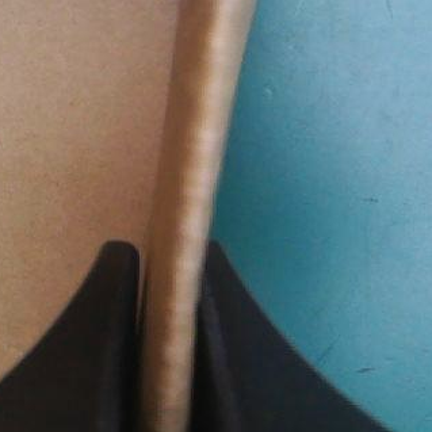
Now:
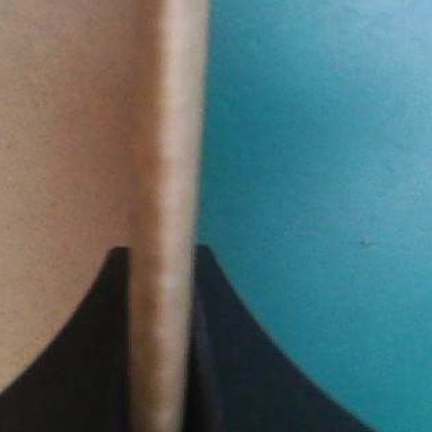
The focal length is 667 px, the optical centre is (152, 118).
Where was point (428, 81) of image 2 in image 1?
[413, 76]
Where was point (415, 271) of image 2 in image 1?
[412, 223]
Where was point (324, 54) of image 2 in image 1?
[340, 56]
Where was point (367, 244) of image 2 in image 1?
[375, 200]
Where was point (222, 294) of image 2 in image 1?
on the gripper
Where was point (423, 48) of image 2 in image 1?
[408, 52]
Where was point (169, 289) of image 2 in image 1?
moved
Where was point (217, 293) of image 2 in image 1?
on the gripper
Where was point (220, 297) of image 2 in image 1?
on the gripper
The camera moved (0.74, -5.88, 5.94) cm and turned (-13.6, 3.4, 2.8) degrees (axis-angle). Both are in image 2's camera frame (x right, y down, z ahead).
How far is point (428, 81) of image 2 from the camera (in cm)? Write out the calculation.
Match in image 1: (413, 76)
Lens distortion: small
Corrected for the turn = (413, 76) rotated by (13.6, -3.4, -2.8) degrees = (373, -98)
Disparity in y = -98 − 81 = -179 px
Pixels from centre = -98 − 118 = -216 px
Depth = (focal length × move down − pixels from centre × move ahead) ÷ disparity = (667 × (-5.88) − (-216) × 5.94) ÷ (-179) = (-3921.96 − (-1283.04)) ÷ (-179) = -2638.92 ÷ (-179) = 14.7 cm
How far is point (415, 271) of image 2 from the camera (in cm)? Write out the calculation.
Match in image 1: (412, 223)
Lens distortion: small
Corrected for the turn = (412, 223) rotated by (13.6, -3.4, -2.8) degrees = (367, 52)
Disparity in y = 52 − 271 = -219 px
Pixels from centre = 52 − 118 = -66 px
Depth = (focal length × move down − pixels from centre × move ahead) ÷ disparity = (667 × (-5.88) − (-66) × 5.94) ÷ (-219) = (-3921.96 − (-392.04)) ÷ (-219) = -3529.92 ÷ (-219) = 16.1 cm
